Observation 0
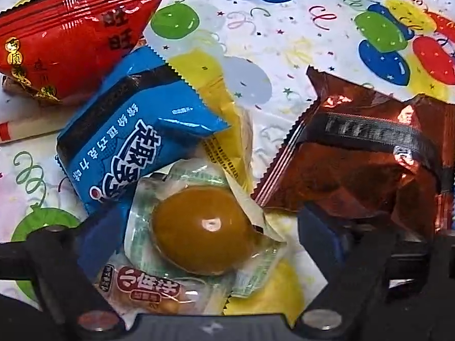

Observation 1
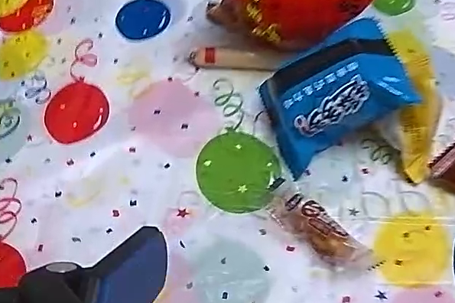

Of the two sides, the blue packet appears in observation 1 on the right.
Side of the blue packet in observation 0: left.
